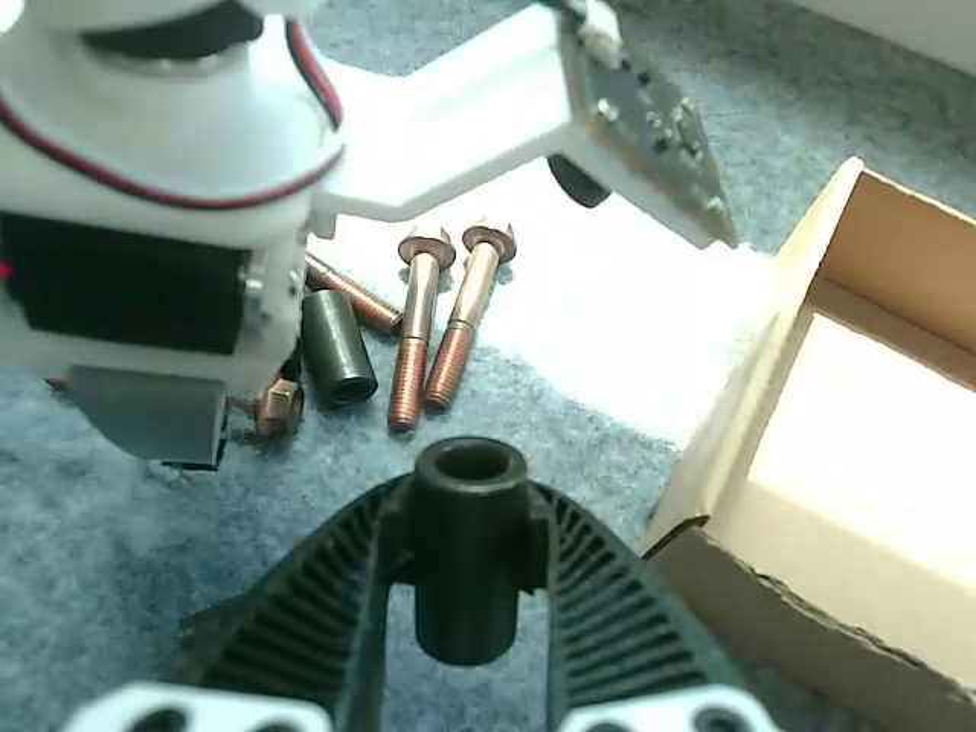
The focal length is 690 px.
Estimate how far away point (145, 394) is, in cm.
12.3
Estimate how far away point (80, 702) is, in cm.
16.2
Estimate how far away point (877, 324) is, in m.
0.262
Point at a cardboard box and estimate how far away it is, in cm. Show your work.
Location: (815, 532)
Edge pixels: (809, 211), (809, 683)
Span in the image = 683 − 211 = 472 px
Physical span ≈ 14.8 cm
Distance from the camera = focal length × physical span / span in the image = 690 × 14.8 / 472 = 21.6 cm
